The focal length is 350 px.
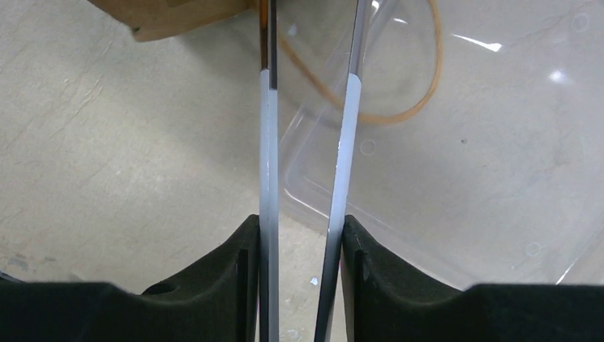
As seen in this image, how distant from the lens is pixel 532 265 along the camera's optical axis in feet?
0.816

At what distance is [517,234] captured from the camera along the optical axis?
0.798ft

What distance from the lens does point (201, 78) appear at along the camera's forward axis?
0.699 ft

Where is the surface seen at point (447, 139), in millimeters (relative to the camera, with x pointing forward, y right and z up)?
(228, 95, 20)

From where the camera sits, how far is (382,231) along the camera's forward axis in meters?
0.238

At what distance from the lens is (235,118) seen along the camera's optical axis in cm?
21.9

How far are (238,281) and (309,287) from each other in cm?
16.7

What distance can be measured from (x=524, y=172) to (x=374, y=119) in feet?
0.363

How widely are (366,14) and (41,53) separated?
0.192m

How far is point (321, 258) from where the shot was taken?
0.240m

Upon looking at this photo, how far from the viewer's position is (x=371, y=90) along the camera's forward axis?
0.219 meters

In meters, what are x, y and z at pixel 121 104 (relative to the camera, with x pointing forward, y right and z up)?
(0.214, -0.109, 0.040)

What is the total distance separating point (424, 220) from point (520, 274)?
3.45 inches

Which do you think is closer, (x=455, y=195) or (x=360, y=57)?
(x=360, y=57)

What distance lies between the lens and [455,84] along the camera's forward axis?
22.1cm

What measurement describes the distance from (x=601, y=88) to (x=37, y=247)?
38.5 cm

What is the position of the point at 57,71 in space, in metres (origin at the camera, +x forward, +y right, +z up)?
(0.208, -0.144, 0.059)

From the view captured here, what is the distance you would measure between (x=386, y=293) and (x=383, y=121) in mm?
170

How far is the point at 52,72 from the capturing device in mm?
208

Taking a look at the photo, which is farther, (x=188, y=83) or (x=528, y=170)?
(x=528, y=170)

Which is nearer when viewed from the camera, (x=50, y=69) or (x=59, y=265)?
(x=50, y=69)
